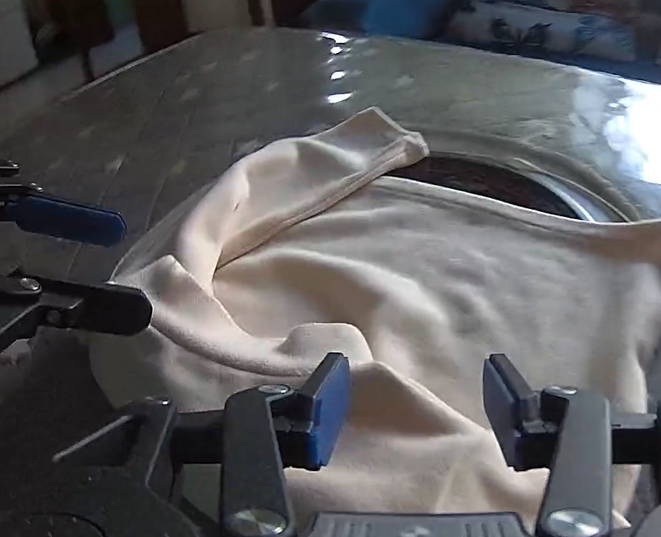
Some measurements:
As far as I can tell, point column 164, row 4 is 273.7cm from the camera.
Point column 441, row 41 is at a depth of 158.8cm.
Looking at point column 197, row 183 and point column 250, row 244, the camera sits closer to point column 250, row 244.
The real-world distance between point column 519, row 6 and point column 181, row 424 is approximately 173.2cm.
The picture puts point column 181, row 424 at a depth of 9.0cm.
